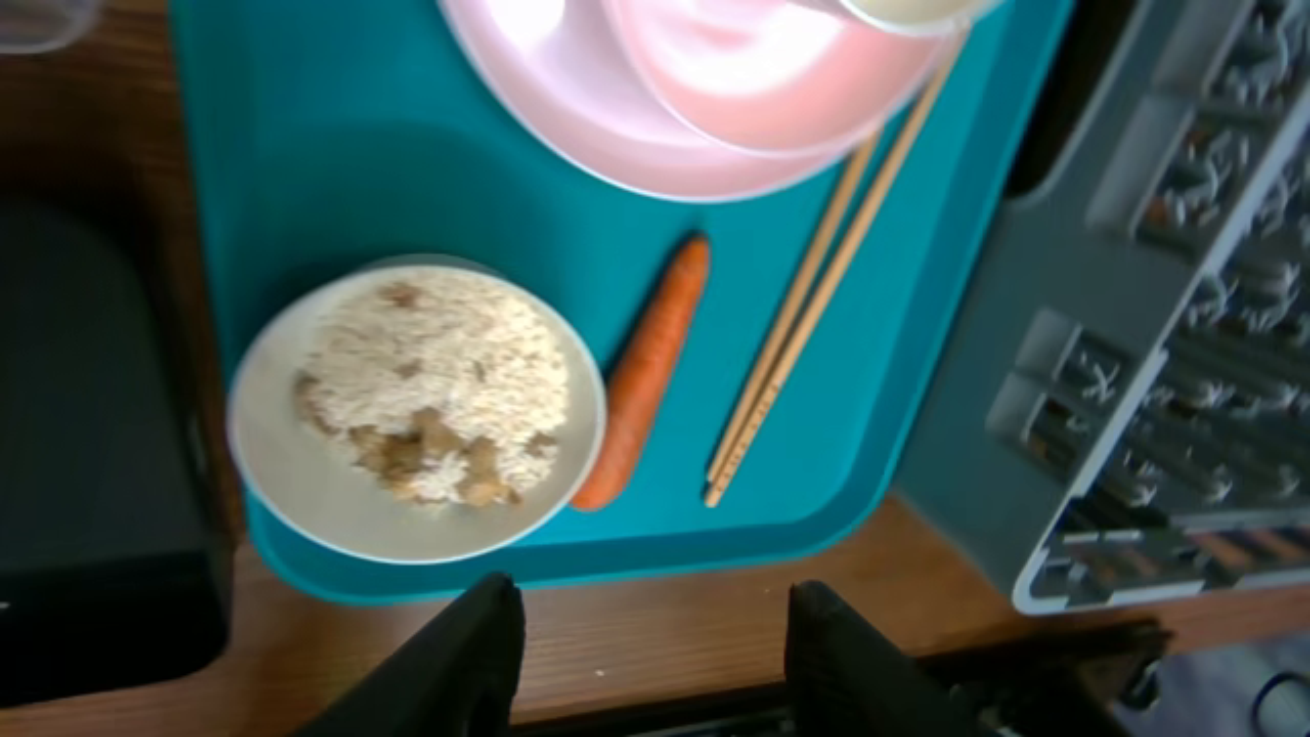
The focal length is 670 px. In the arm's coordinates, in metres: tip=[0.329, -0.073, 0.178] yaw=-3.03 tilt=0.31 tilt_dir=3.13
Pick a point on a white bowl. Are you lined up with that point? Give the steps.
White bowl: at (324, 498)
Where the gripper would land: (509, 237)
Offset right in the image ≈ -0.078 m
Offset up in the image ≈ -0.082 m
Image right, in the arm's axes = (cos(yaw), sin(yaw)) = (cos(-3.03), sin(-3.03)) = (-0.994, -0.111)
Image up, in the arm's axes = (-sin(yaw), cos(yaw)) = (0.111, -0.994)
Move = offset right · image right + offset up · image up = -0.078 · (-0.994, -0.111) + (-0.082) · (0.111, -0.994) = (0.068, 0.090) m
Goal = tip + move = (0.329, -0.073) + (0.068, 0.090) = (0.397, 0.017) m
Distance to move = √(0.068² + 0.090²) = 0.113 m
Lined up (within 0.02 m)? 0.113 ≥ 0.02, so no
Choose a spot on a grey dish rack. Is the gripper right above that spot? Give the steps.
Grey dish rack: at (1112, 306)
Where the gripper would land: (509, 237)
Offset right in the image ≈ 0.219 m
Offset up in the image ≈ -0.021 m
Image right, in the arm's axes = (cos(yaw), sin(yaw)) = (cos(-3.03), sin(-3.03)) = (-0.994, -0.111)
Image up, in the arm's axes = (-sin(yaw), cos(yaw)) = (0.111, -0.994)
Move = offset right · image right + offset up · image up = 0.219 · (-0.994, -0.111) + (-0.021) · (0.111, -0.994) = (-0.220, -0.003) m
Goal = tip + move = (0.329, -0.073) + (-0.220, -0.003) = (0.109, -0.076) m
Distance to move = √((-0.220)² + (-0.003)²) = 0.220 m
Lined up (within 0.02 m)? 0.220 ≥ 0.02, so no
